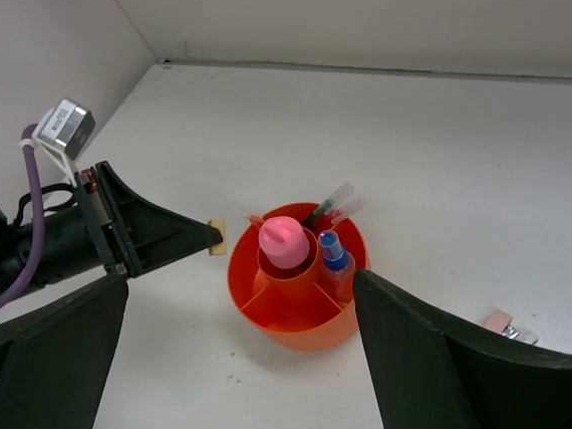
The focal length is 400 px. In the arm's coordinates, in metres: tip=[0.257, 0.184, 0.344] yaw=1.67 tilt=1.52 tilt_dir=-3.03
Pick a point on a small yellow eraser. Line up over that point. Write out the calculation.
Small yellow eraser: at (218, 250)
Where the gripper would land: (362, 428)
Error right in the picture ≈ -0.084 m
Error up in the picture ≈ 0.126 m
Picture right, in the arm's axes = (cos(yaw), sin(yaw)) = (cos(1.67), sin(1.67)) = (-0.099, 0.995)
Picture up, in the arm's axes = (-sin(yaw), cos(yaw)) = (-0.995, -0.099)
Move = error right * picture right + error up * picture up = -0.084 * (-0.099, 0.995) + 0.126 * (-0.995, -0.099) = (-0.117, -0.096) m
Target = tip + move = (0.257, 0.184) + (-0.117, -0.096) = (0.140, 0.088) m
Distance to move = sqrt((-0.117)^2 + (-0.096)^2) = 0.151 m
Already lined up (within 0.02 m)? 0.151 >= 0.02, so no
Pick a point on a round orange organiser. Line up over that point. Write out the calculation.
Round orange organiser: at (292, 310)
Where the gripper would land: (362, 428)
Error right in the picture ≈ -0.052 m
Error up in the picture ≈ 0.117 m
Picture right, in the arm's axes = (cos(yaw), sin(yaw)) = (cos(1.67), sin(1.67)) = (-0.099, 0.995)
Picture up, in the arm's axes = (-sin(yaw), cos(yaw)) = (-0.995, -0.099)
Move = error right * picture right + error up * picture up = -0.052 * (-0.099, 0.995) + 0.117 * (-0.995, -0.099) = (-0.111, -0.063) m
Target = tip + move = (0.257, 0.184) + (-0.111, -0.063) = (0.146, 0.121) m
Distance to move = sqrt((-0.111)^2 + (-0.063)^2) = 0.128 m
Already lined up (within 0.02 m)? 0.128 >= 0.02, so no
